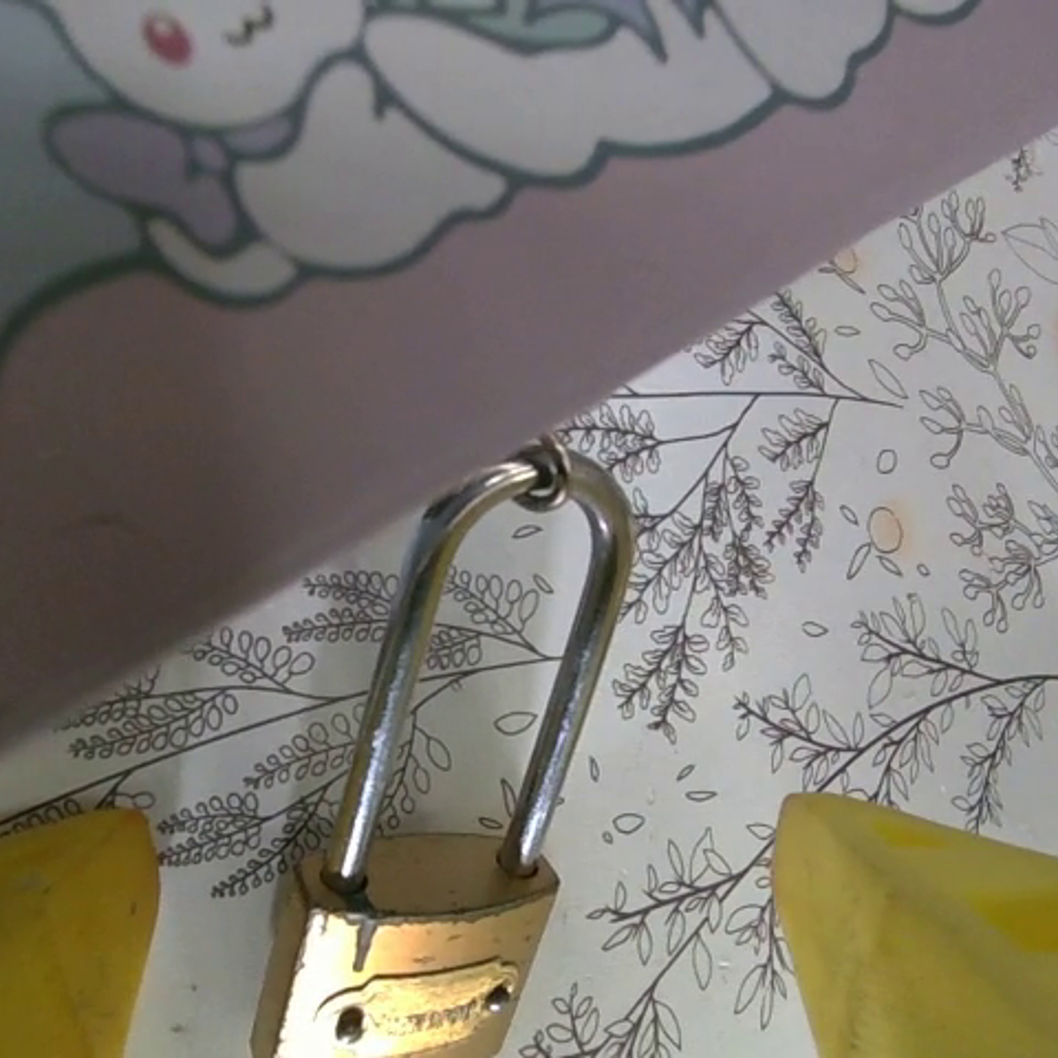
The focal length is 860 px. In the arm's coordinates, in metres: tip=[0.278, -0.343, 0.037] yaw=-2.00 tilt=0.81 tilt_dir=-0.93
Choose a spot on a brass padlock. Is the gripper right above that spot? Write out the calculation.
Brass padlock: at (408, 935)
Where the gripper would land: (448, 841)
Error right in the picture ≈ -0.008 m
Error up in the picture ≈ -0.008 m
Picture right, in the arm's axes = (cos(yaw), sin(yaw)) = (cos(-2.00), sin(-2.00)) = (-0.416, -0.909)
Picture up, in the arm's axes = (-sin(yaw), cos(yaw)) = (0.909, -0.416)
Move = error right × picture right + error up × picture up = -0.008 × (-0.416, -0.909) + (-0.008) × (0.909, -0.416) = (-0.004, 0.011) m
New position = tip + move = (0.278, -0.343) + (-0.004, 0.011) = (0.274, -0.332) m
Distance to move = √((-0.004)² + 0.011²) = 0.012 m
Lined up (within 0.02 m)? 0.012 < 0.02, so yes
